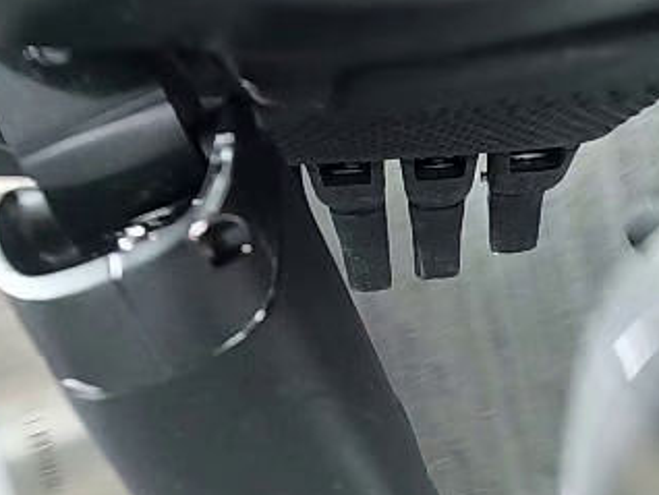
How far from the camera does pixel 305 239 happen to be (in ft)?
0.23

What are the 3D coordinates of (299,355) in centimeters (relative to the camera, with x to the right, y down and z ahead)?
(-0.3, 1.2, 6.7)

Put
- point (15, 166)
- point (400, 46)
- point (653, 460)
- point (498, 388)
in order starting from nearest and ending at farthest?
1. point (400, 46)
2. point (653, 460)
3. point (15, 166)
4. point (498, 388)

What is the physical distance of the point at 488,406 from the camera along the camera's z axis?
0.68m

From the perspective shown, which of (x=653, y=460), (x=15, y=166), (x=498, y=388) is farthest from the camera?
(x=498, y=388)

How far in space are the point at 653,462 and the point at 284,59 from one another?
0.14 meters

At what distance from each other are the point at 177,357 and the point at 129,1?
0.03m

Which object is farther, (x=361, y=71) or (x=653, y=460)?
(x=653, y=460)

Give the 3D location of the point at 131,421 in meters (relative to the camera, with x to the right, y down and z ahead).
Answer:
(-0.021, 0.019, 0.067)

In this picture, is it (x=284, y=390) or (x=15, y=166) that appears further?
(x=15, y=166)

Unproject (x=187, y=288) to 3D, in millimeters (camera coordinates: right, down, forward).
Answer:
(-13, 4, 60)

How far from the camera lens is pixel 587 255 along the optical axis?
615 millimetres

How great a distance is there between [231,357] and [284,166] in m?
0.02

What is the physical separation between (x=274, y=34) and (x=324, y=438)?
0.04m

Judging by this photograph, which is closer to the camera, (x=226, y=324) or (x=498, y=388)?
(x=226, y=324)

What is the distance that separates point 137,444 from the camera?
0.07 meters

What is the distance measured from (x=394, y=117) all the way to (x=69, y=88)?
3.2cm

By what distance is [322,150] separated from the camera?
7.8cm

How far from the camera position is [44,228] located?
68 mm

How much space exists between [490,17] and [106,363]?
4.7 centimetres

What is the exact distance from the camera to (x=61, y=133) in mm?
62

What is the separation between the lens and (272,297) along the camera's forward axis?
0.06 meters

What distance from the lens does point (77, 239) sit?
66 millimetres
